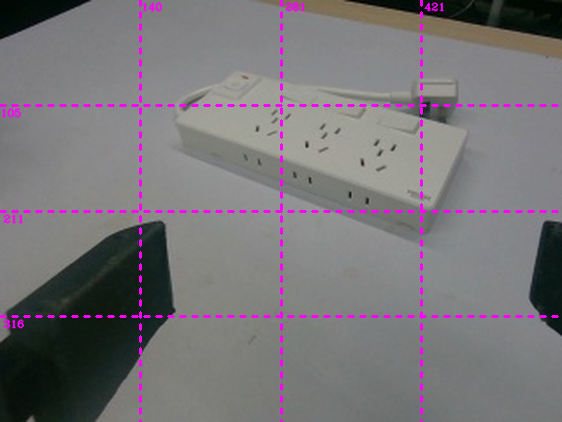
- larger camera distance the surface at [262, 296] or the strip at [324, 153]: strip at [324, 153]
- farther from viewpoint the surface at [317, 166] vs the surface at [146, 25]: surface at [146, 25]
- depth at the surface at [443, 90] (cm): 28.6
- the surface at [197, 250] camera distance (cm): 25.6
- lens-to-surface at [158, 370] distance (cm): 20.7
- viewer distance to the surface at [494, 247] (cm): 22.7
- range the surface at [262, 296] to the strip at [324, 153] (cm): 10.7
